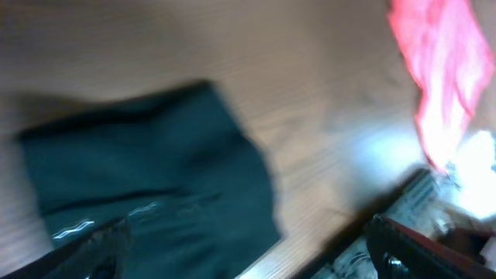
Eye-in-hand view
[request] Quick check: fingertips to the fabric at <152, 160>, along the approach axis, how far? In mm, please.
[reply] Roughly 140mm.
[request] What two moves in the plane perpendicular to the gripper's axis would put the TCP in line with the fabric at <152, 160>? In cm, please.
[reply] It's 9.4cm left and 5.3cm down.
